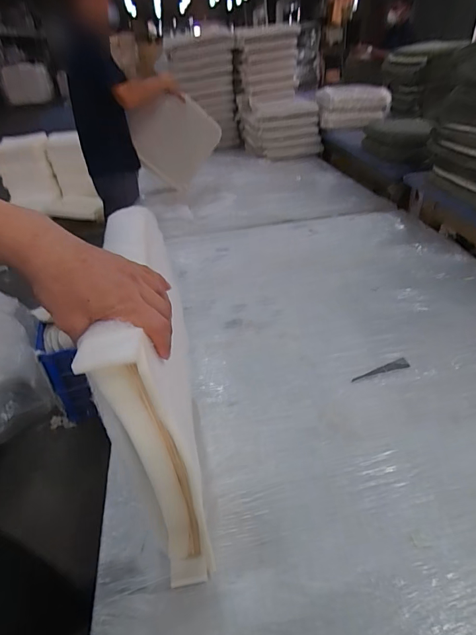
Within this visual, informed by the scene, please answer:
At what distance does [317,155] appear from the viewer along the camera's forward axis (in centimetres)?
258.9

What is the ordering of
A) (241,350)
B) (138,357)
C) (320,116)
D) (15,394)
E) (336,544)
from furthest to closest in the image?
1. (320,116)
2. (15,394)
3. (241,350)
4. (336,544)
5. (138,357)

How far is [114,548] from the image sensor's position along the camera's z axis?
643mm

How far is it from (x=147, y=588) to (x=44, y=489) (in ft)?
3.326

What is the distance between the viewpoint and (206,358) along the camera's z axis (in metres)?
1.013

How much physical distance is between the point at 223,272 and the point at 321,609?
3.413ft

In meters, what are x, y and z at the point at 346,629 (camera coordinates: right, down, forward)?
(0.149, 0.428, 0.530)

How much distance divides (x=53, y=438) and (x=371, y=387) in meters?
1.353

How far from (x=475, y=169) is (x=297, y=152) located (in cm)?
147.7

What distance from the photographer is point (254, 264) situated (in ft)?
4.711

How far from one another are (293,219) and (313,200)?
0.690ft

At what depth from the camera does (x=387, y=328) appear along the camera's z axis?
1.046m

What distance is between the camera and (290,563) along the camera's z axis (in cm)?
60.3

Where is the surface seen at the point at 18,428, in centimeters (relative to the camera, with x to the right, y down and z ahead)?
(-83.9, 42.5, 147.3)

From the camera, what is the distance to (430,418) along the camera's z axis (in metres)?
0.796

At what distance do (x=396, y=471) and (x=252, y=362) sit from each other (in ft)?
1.350

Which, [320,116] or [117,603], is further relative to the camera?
[320,116]

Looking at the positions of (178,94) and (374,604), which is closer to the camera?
(374,604)

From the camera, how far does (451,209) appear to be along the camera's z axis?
144.4cm

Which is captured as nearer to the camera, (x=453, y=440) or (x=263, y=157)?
(x=453, y=440)

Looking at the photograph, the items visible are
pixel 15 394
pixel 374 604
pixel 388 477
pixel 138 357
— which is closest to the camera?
pixel 138 357

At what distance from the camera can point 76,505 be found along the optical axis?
1391mm

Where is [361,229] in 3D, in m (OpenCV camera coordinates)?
(0.498, -0.352, 1.552)
